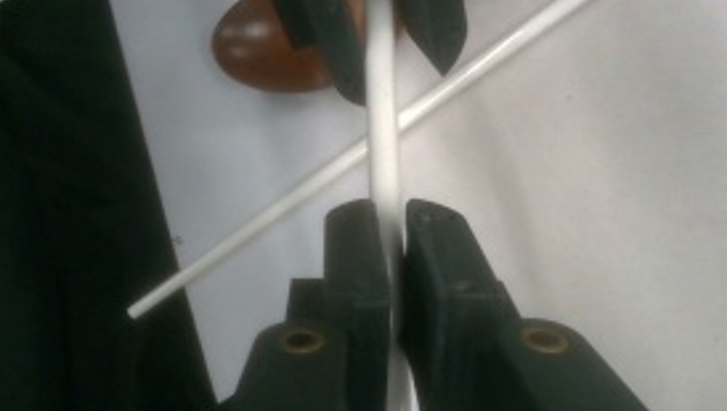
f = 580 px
Query: In terms of depth, which comes first from the camera: the spot at pixel (x=38, y=380) or the spot at pixel (x=447, y=316)?
Result: The spot at pixel (x=447, y=316) is in front.
Query: Quick one: depth of the spot at pixel (x=465, y=338)?
Result: The spot at pixel (x=465, y=338) sits about 6.9 centimeters away.
Query: How far does the camera sit from the spot at pixel (x=420, y=184)?
Result: Close to 19.0 centimeters.
Query: From where this photo was taken, how far away is the spot at pixel (x=531, y=314)?
Result: Roughly 18.3 centimeters from the viewpoint.
Query: The spot at pixel (x=136, y=54) from the spot at pixel (x=447, y=316), distance?
Result: roughly 17.1 centimeters
Query: Tell me the distance from the viewpoint to the spot at pixel (x=632, y=300).
Result: It's roughly 18.4 centimeters from the lens.
